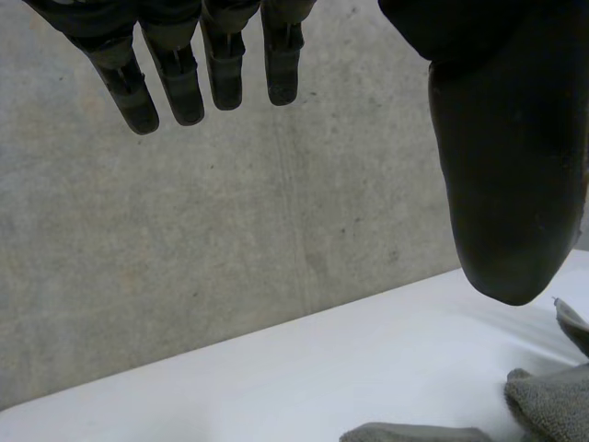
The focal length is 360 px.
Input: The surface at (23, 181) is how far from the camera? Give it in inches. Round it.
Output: approximately 21 inches
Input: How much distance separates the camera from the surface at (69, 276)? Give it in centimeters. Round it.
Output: approximately 58 centimeters
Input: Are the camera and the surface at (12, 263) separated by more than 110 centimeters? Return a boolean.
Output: false
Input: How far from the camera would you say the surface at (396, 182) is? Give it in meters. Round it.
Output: approximately 0.77 meters
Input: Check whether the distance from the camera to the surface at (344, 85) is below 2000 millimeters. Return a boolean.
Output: true
